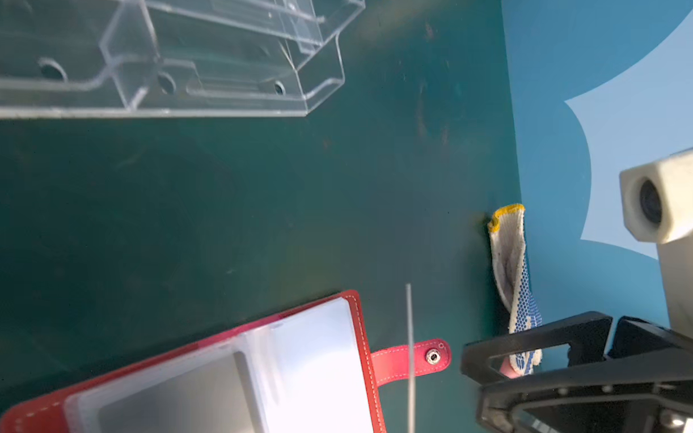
Q1. farther from camera: the surface at (216, 199) or the surface at (66, 284)?
A1. surface at (216, 199)

Q2. farther from camera: the surface at (583, 15) or the surface at (287, 386)?
A2. surface at (583, 15)

Q3. farther from camera: the surface at (158, 291) or the surface at (428, 18)?
A3. surface at (428, 18)

Q4. How far into the scene is the surface at (640, 225), counting from the camera, in mm? A rough figure will do. Leave out the unit.
A4. 150

